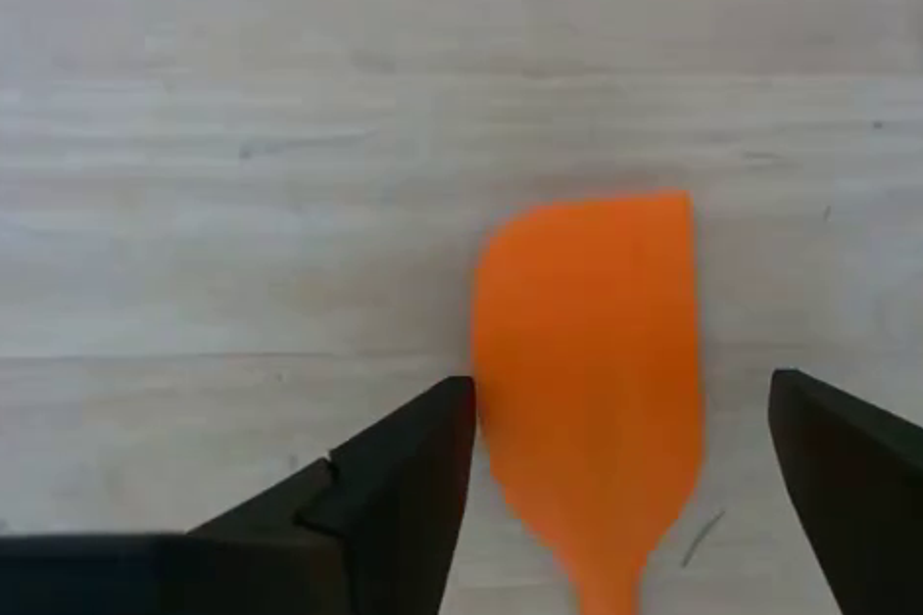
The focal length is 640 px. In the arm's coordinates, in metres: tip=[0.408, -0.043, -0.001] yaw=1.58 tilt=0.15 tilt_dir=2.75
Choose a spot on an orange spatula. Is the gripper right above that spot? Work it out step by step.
Orange spatula: at (584, 286)
Where the gripper would land: (616, 392)
Error right in the picture ≈ -0.006 m
Error up in the picture ≈ 0.018 m
Picture right, in the arm's axes = (cos(yaw), sin(yaw)) = (cos(1.58), sin(1.58)) = (-0.009, 1.000)
Picture up, in the arm's axes = (-sin(yaw), cos(yaw)) = (-1.000, -0.009)
Move = error right × picture right + error up × picture up = -0.006 × (-0.009, 1.000) + 0.018 × (-1.000, -0.009) = (-0.018, -0.006) m
Target = tip + move = (0.408, -0.043) + (-0.018, -0.006) = (0.390, -0.049) m
Length of the move = √((-0.018)² + (-0.006)²) = 0.019 m
Lined up (within 0.02 m)? 0.019 < 0.02, so yes
